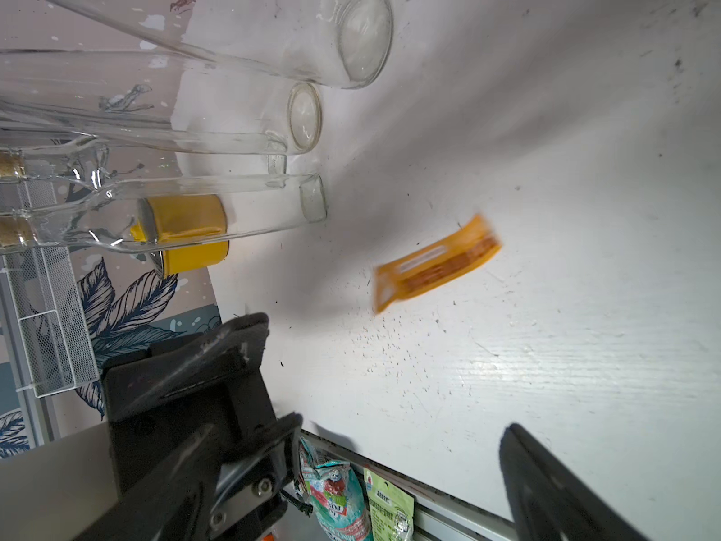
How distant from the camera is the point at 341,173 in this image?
32.2 cm

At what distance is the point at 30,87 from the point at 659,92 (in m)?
0.962

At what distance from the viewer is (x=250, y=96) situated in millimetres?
433

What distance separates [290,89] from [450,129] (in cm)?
22.6

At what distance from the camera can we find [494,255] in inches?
8.53

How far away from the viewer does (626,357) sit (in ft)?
0.563

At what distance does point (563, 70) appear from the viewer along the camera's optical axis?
165 mm

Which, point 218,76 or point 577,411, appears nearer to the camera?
point 577,411

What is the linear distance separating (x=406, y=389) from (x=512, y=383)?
0.377 ft

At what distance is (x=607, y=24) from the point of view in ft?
0.488

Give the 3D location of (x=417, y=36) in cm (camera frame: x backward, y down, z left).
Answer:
(-22.6, -16.3, -4.2)

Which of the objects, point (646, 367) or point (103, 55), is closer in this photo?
point (646, 367)

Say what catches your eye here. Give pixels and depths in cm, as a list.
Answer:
- orange strip (437, 262): 25.3 cm

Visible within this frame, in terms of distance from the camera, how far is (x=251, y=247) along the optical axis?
54.4 cm

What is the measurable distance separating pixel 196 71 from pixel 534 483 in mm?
728

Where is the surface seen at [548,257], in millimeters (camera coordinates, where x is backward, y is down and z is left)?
(-191, -8, -118)

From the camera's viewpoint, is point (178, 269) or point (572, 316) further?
point (178, 269)

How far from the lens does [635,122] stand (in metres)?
0.149
